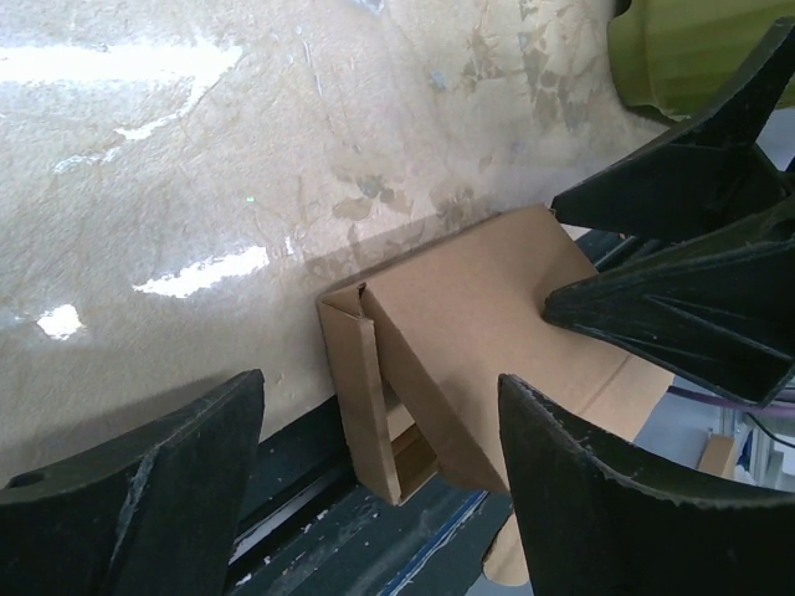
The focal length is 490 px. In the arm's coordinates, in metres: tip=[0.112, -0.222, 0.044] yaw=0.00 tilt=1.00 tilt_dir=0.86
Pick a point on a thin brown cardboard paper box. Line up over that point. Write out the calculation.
Thin brown cardboard paper box: at (429, 329)
Where the gripper would land: (303, 357)
Error right in the picture ≈ 0.023 m
Error up in the picture ≈ 0.013 m
Picture right, in the arm's axes = (cos(yaw), sin(yaw)) = (cos(0.00), sin(0.00)) = (1.000, 0.000)
Picture up, in the arm's axes = (-sin(yaw), cos(yaw)) = (0.000, 1.000)
Move = error right × picture right + error up × picture up = 0.023 × (1.000, 0.000) + 0.013 × (0.000, 1.000) = (0.023, 0.013) m
Goal = tip + move = (0.112, -0.222) + (0.023, 0.013) = (0.135, -0.209) m
Distance to move = √(0.023² + 0.013²) = 0.026 m
Lined up to begin with (within 0.02 m)? 0.026 ≥ 0.02, so no
